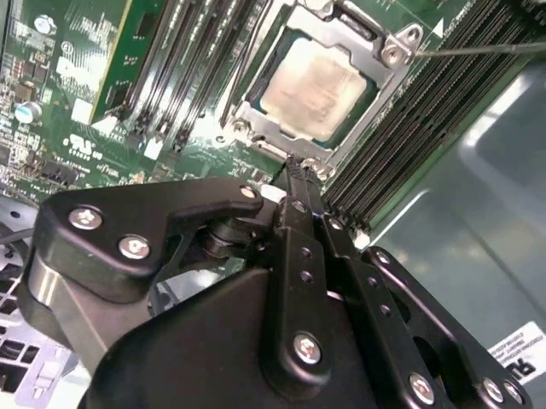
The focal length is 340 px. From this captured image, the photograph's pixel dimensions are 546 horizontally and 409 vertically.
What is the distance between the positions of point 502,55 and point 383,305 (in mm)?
155

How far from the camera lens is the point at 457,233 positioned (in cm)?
17.3

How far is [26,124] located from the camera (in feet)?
0.575

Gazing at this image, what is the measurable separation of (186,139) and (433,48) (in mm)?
134

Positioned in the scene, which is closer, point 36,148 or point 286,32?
point 286,32

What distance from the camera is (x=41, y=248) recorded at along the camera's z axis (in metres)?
0.066

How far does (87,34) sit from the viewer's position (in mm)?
153

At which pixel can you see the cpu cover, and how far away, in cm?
(256, 115), 17.3 cm

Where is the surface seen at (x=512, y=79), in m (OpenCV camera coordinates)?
(0.128, -0.066, 0.178)

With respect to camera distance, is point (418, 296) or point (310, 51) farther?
point (310, 51)

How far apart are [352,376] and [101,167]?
17.6cm

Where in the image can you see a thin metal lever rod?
[481,48]

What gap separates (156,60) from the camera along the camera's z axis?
0.159 meters

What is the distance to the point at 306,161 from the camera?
191 mm

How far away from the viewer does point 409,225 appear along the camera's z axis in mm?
206

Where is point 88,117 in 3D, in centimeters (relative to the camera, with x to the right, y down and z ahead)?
(-9.5, -4.5, 17.5)

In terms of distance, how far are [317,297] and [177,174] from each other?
0.142m

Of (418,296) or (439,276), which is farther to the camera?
(439,276)

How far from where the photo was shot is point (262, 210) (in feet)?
0.398
